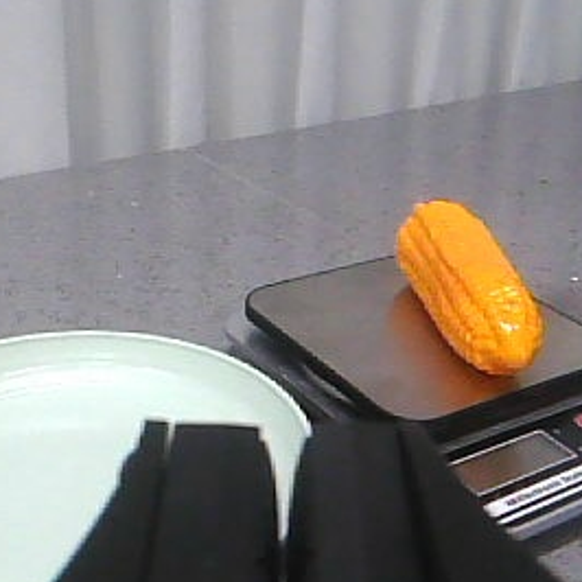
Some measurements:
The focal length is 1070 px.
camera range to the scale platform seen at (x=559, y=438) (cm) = 45.3
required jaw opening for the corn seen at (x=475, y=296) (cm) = 4.2
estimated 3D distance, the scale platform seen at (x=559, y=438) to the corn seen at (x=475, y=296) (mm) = 69
